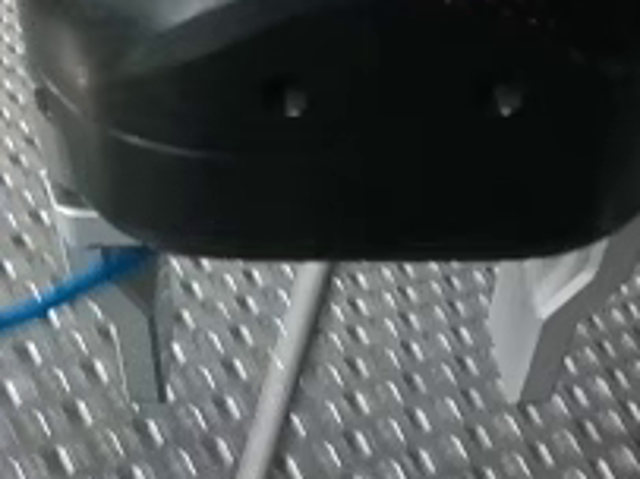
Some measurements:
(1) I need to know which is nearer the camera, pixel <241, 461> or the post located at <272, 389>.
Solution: The post located at <272, 389>.
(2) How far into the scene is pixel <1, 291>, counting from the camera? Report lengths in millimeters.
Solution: 295 millimeters.
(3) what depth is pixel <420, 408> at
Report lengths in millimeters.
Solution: 306 millimeters.
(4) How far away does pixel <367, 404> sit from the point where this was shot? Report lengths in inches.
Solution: 11.8 inches.
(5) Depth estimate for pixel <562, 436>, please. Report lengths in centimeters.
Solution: 31.7 centimeters.
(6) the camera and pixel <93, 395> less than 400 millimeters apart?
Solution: Yes.
